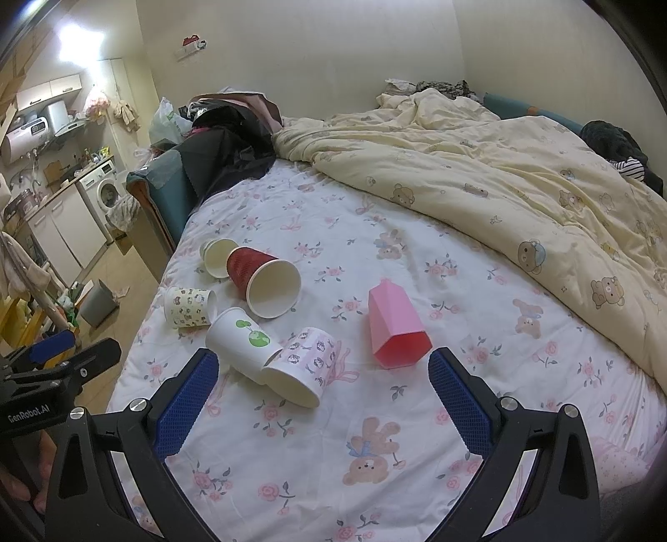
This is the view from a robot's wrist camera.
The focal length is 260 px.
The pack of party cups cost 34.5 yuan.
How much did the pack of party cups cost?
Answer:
34.5 yuan
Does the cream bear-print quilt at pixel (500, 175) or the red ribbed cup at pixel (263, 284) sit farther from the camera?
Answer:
the cream bear-print quilt
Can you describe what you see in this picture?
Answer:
Several cups and a faceted container lie on a bed with a floral sheet and a rumpled bear-print quilt, with a gripper in the foreground and a kitchen area on the left.
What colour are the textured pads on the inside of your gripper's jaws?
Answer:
Dark blue
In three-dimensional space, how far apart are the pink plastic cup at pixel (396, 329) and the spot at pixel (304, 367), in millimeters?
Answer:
98 mm
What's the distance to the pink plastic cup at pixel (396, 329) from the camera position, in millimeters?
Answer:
247 mm
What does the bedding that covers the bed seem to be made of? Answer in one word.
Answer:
Fabric
